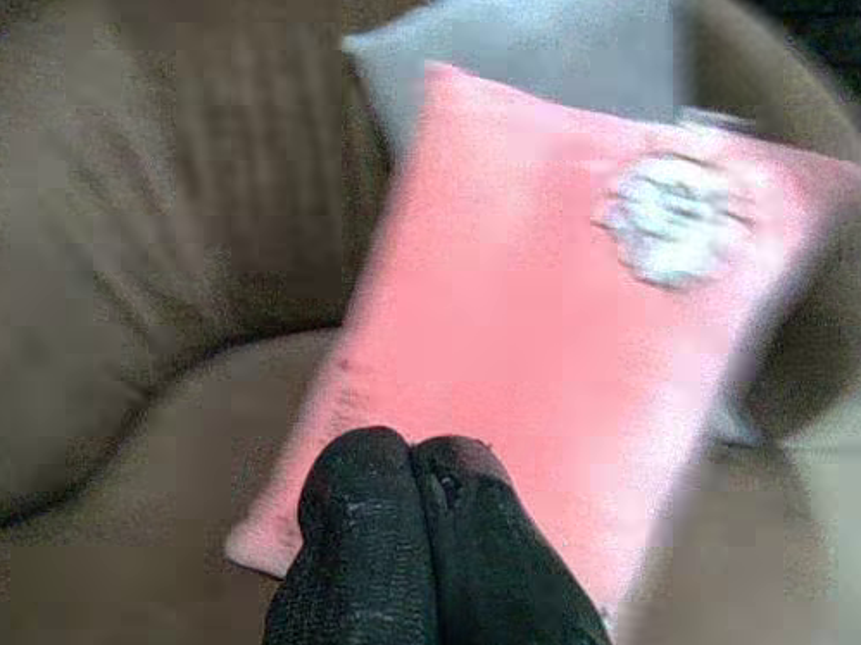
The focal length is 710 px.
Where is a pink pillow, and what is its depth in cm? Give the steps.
Pixel: (580, 271)
Edge pixels: (362, 285), (703, 431)
Size in the image = sqrt((703 - 362)^2 + (431 - 285)^2) = 371 px
Actual size ≈ 25.0 cm
Depth = focal length * actual size / size in the image = 710 * 25.0 / 371 = 47.8 cm
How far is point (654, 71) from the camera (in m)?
0.555
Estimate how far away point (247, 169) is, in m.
0.666
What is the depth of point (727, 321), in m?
0.443
